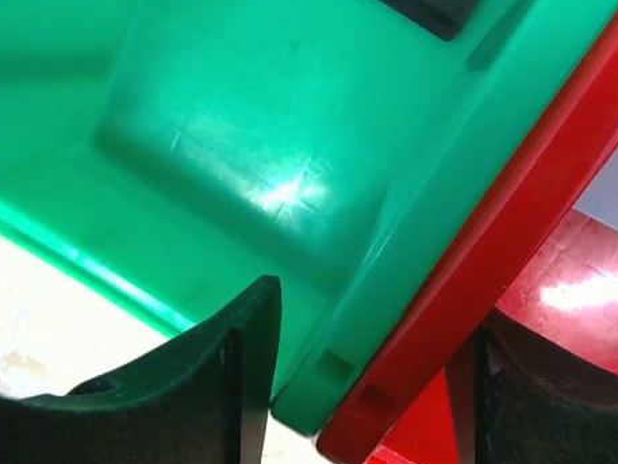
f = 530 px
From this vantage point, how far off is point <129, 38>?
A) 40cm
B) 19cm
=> B
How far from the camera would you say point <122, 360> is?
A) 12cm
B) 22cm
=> B
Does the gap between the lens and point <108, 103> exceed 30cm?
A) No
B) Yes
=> A
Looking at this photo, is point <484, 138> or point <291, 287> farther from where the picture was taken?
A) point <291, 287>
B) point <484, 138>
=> A
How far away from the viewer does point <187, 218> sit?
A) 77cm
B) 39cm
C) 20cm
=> C
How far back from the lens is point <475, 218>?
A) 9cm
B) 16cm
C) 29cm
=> A
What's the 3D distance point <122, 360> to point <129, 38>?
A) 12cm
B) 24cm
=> A
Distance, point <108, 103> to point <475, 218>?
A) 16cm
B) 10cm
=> A
